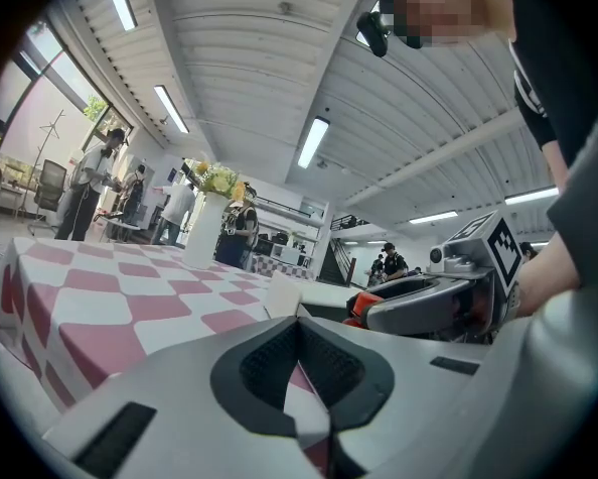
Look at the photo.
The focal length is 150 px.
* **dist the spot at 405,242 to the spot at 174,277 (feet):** 20.8
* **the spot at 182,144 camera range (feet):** 10.7
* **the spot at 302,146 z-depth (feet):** 8.8
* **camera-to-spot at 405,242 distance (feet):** 16.4
